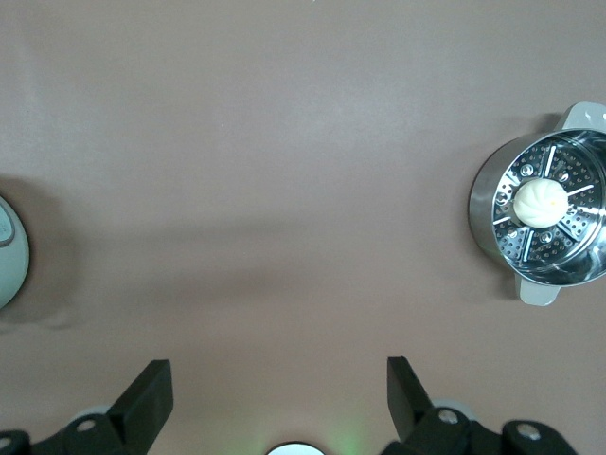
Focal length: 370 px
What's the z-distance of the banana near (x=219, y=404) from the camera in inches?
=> I can't see the banana here.
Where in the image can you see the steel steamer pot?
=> (x=487, y=228)
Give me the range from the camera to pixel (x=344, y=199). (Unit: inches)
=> The camera is 24.0 in from pixel (x=344, y=199).
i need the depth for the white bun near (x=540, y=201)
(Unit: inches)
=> It's 23.0 in away.
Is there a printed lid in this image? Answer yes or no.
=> No
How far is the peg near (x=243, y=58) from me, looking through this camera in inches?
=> I can't find the peg in this picture.
